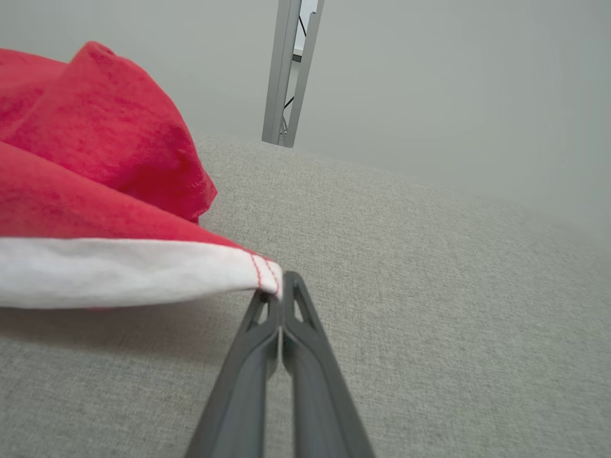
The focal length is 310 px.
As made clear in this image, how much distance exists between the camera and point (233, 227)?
7.95 inches

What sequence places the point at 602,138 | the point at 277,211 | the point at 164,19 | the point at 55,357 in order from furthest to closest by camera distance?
1. the point at 602,138
2. the point at 164,19
3. the point at 277,211
4. the point at 55,357

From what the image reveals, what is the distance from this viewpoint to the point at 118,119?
0.117 metres

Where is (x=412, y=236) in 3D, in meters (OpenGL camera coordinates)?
(0.082, -0.006, -0.251)

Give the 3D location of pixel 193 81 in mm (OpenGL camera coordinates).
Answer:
(-212, 278, -595)

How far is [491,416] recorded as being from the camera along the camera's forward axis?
0.145 metres

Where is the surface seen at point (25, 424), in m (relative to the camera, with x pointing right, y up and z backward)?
(-0.099, -0.069, -0.094)

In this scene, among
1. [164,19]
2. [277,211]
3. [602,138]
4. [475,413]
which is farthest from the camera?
[602,138]

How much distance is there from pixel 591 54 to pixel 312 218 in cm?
60.4

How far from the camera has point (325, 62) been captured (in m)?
0.578

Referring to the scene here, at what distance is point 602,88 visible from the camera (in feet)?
1.840

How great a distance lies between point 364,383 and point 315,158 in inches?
10.24

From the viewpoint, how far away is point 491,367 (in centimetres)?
16.7

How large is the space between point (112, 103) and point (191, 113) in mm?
564

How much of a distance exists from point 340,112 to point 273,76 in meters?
0.142

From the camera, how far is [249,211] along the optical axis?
22.1cm

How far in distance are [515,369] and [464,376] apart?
0.116 feet

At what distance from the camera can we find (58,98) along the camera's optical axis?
11.2 centimetres

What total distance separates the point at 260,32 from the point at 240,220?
1.546ft

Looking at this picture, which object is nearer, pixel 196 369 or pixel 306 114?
pixel 196 369

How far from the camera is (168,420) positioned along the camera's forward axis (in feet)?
0.353

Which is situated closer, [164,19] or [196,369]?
[196,369]

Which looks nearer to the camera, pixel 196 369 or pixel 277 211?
pixel 196 369
